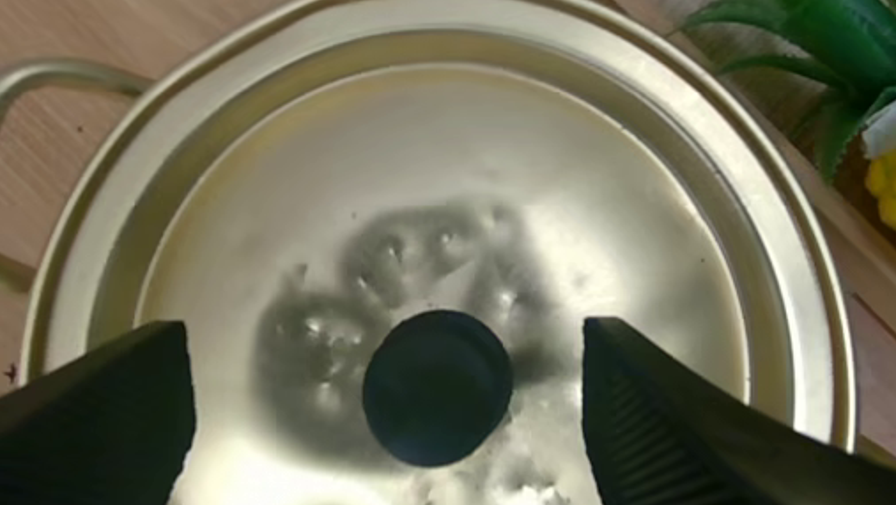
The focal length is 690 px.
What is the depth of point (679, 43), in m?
0.205
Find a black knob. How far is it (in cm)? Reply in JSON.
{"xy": [440, 385], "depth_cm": 11.8}
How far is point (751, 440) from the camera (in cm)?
6.9
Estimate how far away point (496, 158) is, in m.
0.150
